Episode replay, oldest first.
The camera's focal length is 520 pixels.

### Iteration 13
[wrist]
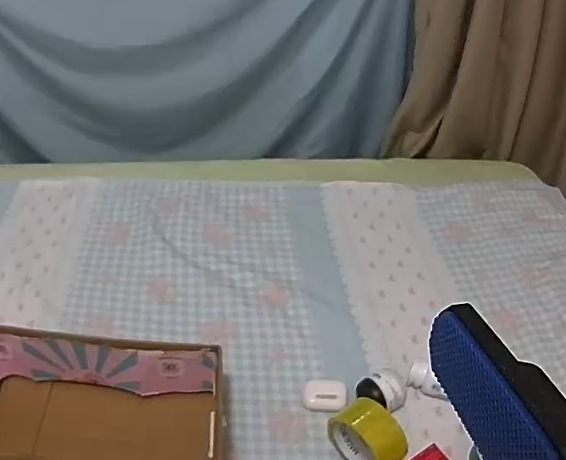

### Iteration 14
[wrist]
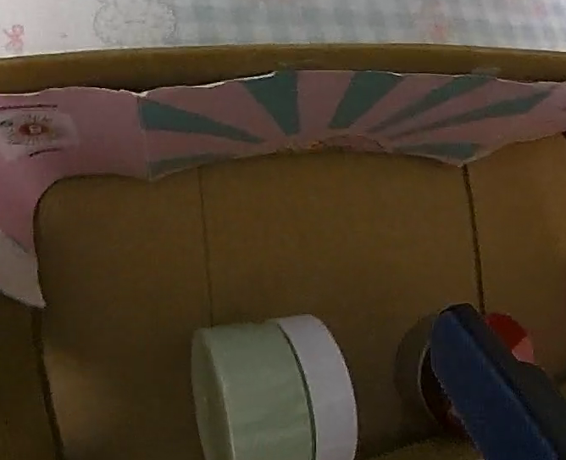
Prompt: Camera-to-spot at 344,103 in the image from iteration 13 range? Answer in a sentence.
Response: The picture puts the spot at 344,103 in the image from iteration 13 at a depth of 117.5 centimeters.

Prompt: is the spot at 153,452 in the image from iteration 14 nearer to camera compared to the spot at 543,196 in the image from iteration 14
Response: yes

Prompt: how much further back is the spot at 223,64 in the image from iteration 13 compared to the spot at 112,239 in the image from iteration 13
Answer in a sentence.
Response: The depth of the spot at 223,64 in the image from iteration 13 minus the depth of the spot at 112,239 in the image from iteration 13 comes out to 21.7 centimeters.

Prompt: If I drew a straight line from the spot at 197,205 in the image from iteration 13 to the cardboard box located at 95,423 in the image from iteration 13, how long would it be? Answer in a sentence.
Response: In the real scene, the spot at 197,205 in the image from iteration 13 and the cardboard box located at 95,423 in the image from iteration 13 are separated by 44.2 centimeters, point to point.

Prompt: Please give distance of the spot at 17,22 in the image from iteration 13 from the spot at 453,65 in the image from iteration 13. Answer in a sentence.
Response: The vector from the spot at 17,22 in the image from iteration 13 to the spot at 453,65 in the image from iteration 13 has a length of 90.1 centimeters.

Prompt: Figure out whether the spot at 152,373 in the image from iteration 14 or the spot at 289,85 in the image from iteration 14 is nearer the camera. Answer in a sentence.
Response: From the camera's viewpoint, the closer of the spot at 289,85 in the image from iteration 14 and the spot at 152,373 in the image from iteration 14 is the spot at 289,85 in the image from iteration 14.

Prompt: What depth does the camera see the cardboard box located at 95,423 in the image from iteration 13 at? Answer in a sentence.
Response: The distance from the camera to the cardboard box located at 95,423 in the image from iteration 13 comes out to 60.3 centimeters.

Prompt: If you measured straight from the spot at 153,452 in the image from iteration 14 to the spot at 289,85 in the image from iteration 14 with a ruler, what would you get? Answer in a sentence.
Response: The real-world distance between the spot at 153,452 in the image from iteration 14 and the spot at 289,85 in the image from iteration 14 is approximately 16.1 centimeters.

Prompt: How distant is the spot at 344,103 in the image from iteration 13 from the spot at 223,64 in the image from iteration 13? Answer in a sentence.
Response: Measured in 3D, the distance from the spot at 223,64 in the image from iteration 13 to the spot at 344,103 in the image from iteration 13 is 29.7 centimeters.

